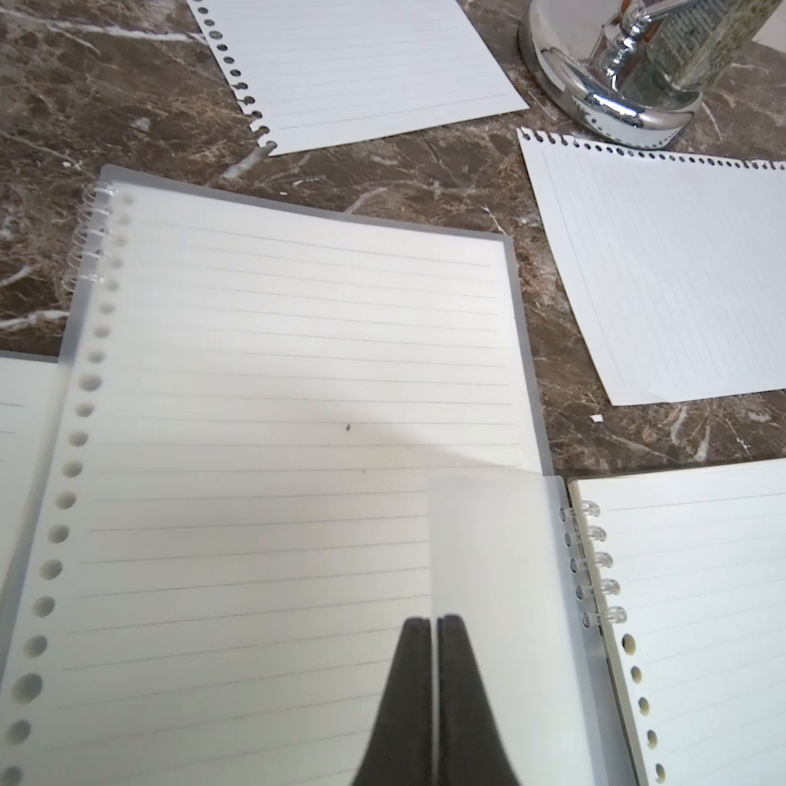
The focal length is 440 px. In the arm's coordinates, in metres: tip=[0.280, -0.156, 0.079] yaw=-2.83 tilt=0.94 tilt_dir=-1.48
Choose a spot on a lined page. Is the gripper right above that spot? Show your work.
Lined page: pixel (340, 72)
Going straight down, the gripper lands at: (374, 630)
Offset right in the picture ≈ -0.034 m
Offset up in the picture ≈ 0.272 m
Picture right, in the arm's axes = (cos(yaw), sin(yaw)) = (cos(-2.83), sin(-2.83)) = (-0.952, -0.307)
Picture up, in the arm's axes = (-sin(yaw), cos(yaw)) = (0.307, -0.952)
Move = offset right × picture right + offset up × picture up = -0.034 × (-0.952, -0.307) + 0.272 × (0.307, -0.952) = (0.116, -0.249) m
Target = tip + move = (0.280, -0.156) + (0.116, -0.249) = (0.396, -0.405) m
Distance to move = √(0.116² + (-0.249)²) = 0.275 m
Lined up (within 0.02 m)? 0.275 ≥ 0.02, so no
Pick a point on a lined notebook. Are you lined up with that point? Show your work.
Lined notebook: pixel (755, 683)
Going straight down, the gripper lands at: (374, 630)
Offset right in the picture ≈ 0.162 m
Offset up in the picture ≈ -0.021 m
Picture right, in the arm's axes = (cos(yaw), sin(yaw)) = (cos(-2.83), sin(-2.83)) = (-0.952, -0.307)
Picture up, in the arm's axes = (-sin(yaw), cos(yaw)) = (0.307, -0.952)
Move = offset right × picture right + offset up × picture up = 0.162 × (-0.952, -0.307) + (-0.021) × (0.307, -0.952) = (-0.161, -0.030) m
Target = tip + move = (0.280, -0.156) + (-0.161, -0.030) = (0.119, -0.186) m
Distance to move = √((-0.161)² + (-0.030)²) = 0.164 m
Lined up (within 0.02 m)? 0.164 ≥ 0.02, so no
